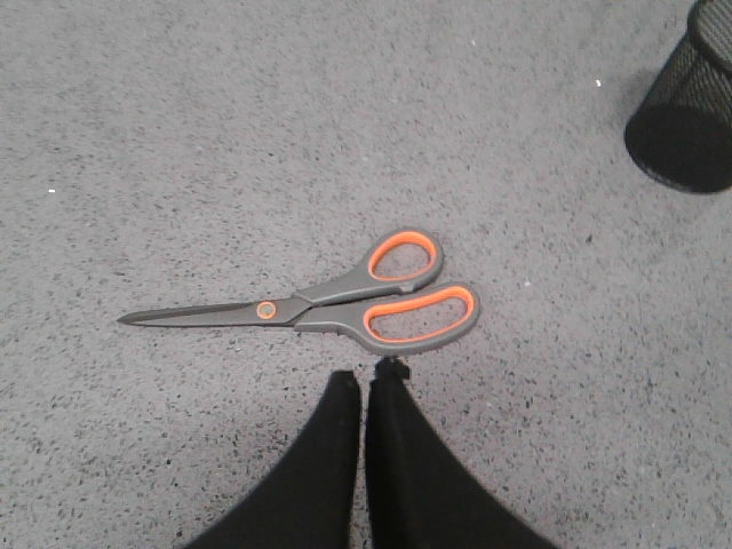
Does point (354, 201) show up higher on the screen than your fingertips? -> yes
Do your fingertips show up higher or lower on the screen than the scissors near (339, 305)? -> lower
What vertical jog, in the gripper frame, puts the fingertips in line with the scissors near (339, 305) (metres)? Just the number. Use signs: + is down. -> 0.071
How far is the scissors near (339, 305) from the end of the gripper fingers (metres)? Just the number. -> 0.208
